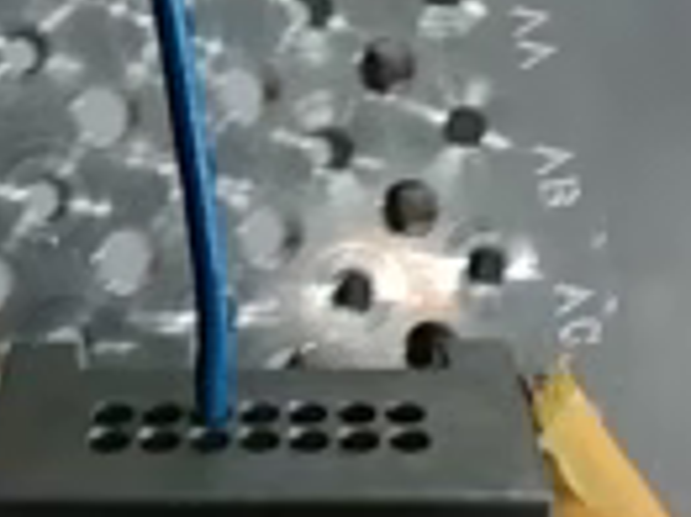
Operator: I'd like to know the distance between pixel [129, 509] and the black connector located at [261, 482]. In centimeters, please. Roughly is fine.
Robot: 1
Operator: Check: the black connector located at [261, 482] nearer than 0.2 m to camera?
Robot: Yes.
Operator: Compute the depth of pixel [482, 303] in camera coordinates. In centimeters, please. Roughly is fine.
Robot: 23
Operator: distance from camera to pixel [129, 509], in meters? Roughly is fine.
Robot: 0.11
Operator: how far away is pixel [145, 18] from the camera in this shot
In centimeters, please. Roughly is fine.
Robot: 21
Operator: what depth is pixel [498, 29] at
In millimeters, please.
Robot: 228
